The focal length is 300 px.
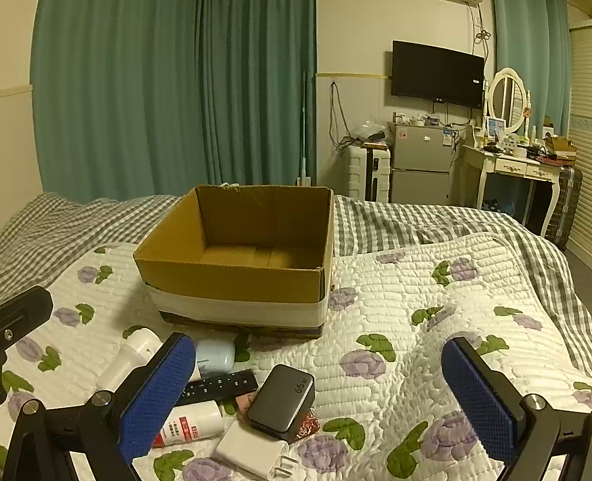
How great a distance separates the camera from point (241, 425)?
0.724ft

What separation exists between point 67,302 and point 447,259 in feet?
1.947

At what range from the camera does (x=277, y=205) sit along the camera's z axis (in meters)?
0.445

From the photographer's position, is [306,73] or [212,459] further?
[306,73]

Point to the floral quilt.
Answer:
[440,360]

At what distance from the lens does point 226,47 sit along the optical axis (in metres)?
1.957

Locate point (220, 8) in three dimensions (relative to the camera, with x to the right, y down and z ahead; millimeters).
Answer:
(-662, -1885, 1810)

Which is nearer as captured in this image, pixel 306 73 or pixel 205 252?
pixel 205 252

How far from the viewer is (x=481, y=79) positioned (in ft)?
5.400

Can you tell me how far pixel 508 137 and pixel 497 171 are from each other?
0.397 m

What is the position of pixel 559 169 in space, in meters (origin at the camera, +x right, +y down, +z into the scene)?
(1.863, -0.539, 1.441)

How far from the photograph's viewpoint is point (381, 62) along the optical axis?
181.9 centimetres

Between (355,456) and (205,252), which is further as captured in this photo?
(205,252)

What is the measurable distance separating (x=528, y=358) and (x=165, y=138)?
199.6 cm

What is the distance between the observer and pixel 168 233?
0.368 m

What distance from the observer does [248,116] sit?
2.170m

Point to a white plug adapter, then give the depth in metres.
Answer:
(252,451), 0.198 metres

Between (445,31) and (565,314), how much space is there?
2260mm

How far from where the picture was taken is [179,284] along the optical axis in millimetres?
302
